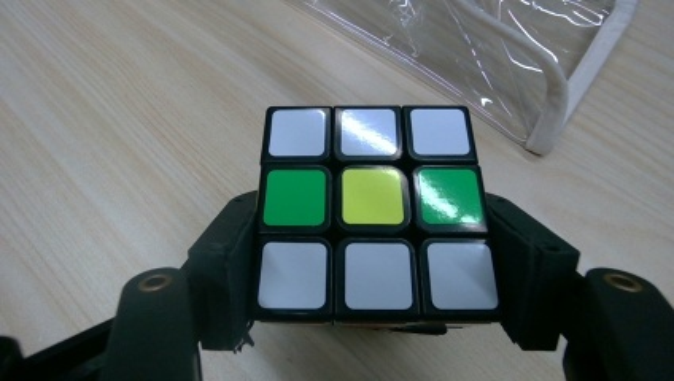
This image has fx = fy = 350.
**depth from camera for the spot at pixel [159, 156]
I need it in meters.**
Its depth is about 0.159 meters.

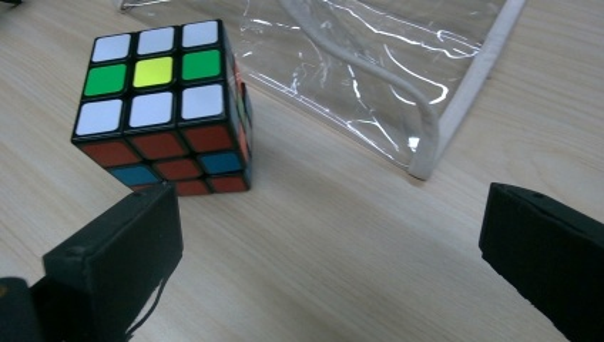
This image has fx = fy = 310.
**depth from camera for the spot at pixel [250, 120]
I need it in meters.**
Its depth is about 0.167 meters.

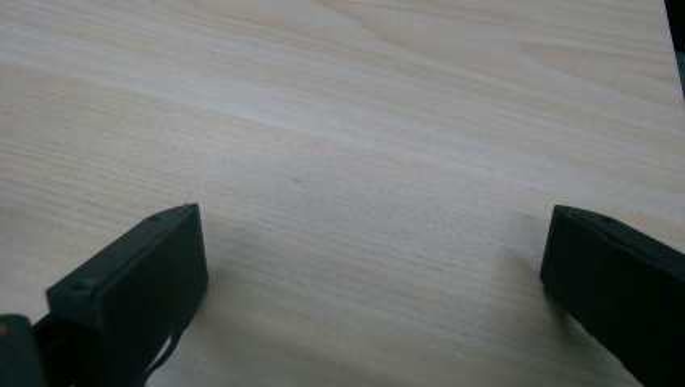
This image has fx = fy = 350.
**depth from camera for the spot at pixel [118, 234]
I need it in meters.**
Its depth is about 0.103 meters.

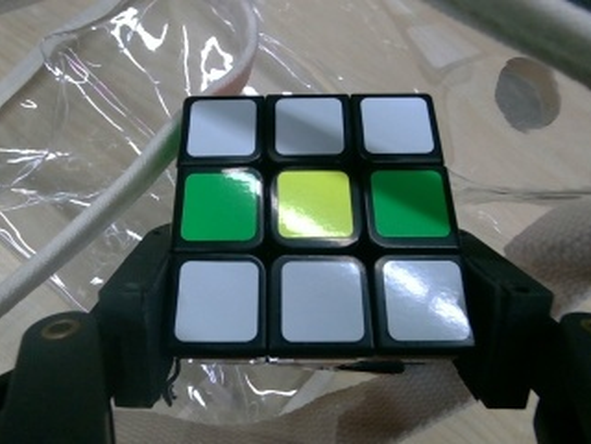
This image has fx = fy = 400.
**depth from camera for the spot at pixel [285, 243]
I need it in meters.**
Its depth is about 0.078 meters.

